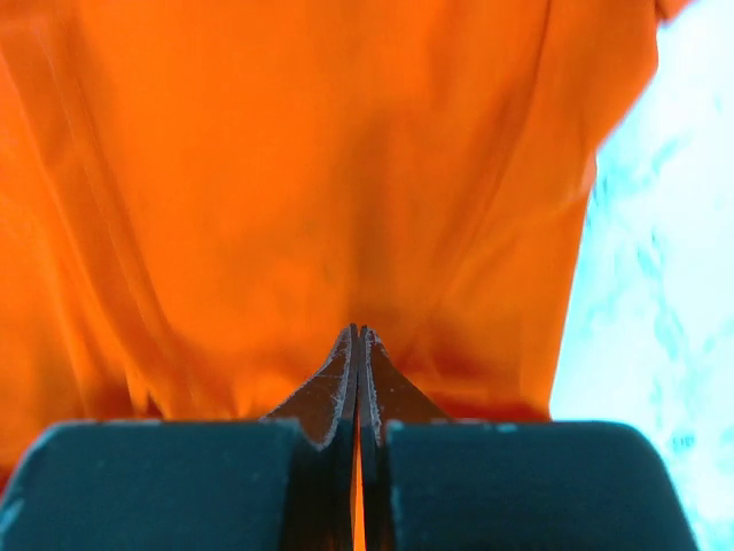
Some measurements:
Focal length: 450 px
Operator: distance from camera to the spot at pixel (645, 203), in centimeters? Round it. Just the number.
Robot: 17
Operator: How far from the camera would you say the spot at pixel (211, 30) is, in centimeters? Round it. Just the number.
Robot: 15
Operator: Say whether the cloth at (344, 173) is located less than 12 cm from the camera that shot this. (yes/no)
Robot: no
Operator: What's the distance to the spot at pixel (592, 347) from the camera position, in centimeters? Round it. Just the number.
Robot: 19
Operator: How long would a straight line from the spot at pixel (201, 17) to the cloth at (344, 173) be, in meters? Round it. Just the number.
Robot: 0.07
